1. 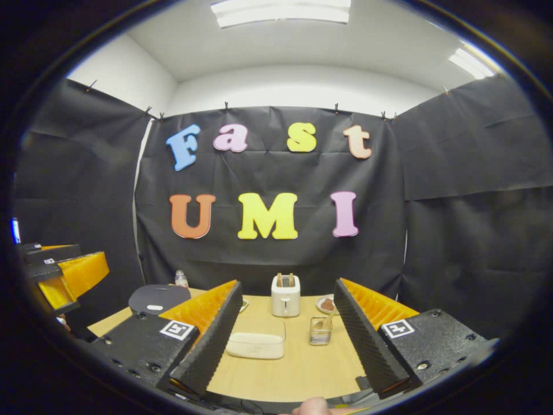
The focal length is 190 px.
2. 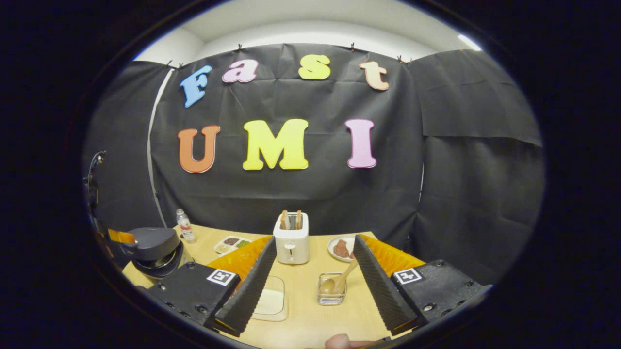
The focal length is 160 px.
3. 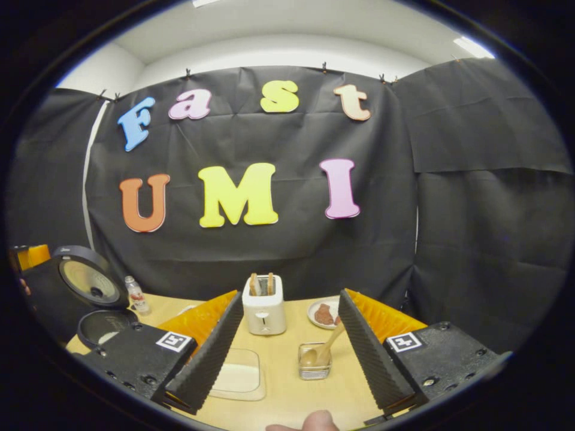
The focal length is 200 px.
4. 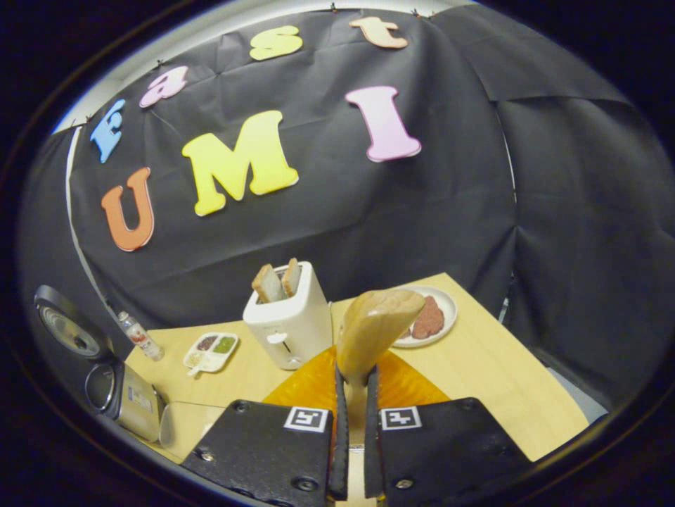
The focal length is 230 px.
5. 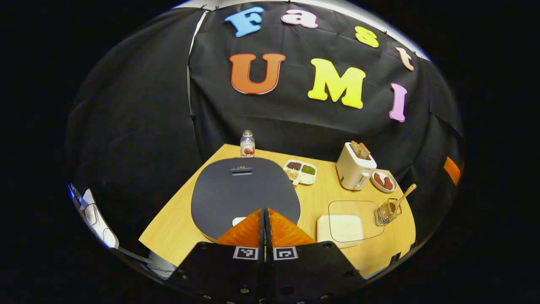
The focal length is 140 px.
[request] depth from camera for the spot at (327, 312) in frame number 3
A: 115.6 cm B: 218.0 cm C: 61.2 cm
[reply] C: 61.2 cm
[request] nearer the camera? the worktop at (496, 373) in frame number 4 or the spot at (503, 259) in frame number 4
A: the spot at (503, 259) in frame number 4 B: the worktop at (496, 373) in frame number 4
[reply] B: the worktop at (496, 373) in frame number 4
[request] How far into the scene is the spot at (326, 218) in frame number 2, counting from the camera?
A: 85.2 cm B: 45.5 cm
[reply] A: 85.2 cm
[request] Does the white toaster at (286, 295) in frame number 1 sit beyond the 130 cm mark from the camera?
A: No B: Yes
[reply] A: No
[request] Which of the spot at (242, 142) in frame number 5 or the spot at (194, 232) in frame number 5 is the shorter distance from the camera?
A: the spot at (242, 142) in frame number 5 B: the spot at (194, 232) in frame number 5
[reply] B: the spot at (194, 232) in frame number 5
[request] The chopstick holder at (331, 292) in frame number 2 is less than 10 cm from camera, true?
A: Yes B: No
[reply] B: No
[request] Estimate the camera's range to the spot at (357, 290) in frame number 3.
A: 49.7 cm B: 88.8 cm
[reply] B: 88.8 cm
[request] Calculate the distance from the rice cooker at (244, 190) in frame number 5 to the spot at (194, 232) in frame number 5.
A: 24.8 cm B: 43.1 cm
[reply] A: 24.8 cm
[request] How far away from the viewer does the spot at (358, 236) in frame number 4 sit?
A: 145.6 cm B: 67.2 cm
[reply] B: 67.2 cm
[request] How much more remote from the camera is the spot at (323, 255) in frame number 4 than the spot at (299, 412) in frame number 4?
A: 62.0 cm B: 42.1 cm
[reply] A: 62.0 cm
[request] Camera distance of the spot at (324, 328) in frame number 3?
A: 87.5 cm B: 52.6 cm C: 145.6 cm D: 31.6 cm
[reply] B: 52.6 cm
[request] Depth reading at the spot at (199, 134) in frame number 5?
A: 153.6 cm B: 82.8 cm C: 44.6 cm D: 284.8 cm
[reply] B: 82.8 cm
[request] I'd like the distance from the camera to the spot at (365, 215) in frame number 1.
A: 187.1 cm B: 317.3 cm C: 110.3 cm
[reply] C: 110.3 cm
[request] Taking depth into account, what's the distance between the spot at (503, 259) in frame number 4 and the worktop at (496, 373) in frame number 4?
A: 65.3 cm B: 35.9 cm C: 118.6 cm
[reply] A: 65.3 cm
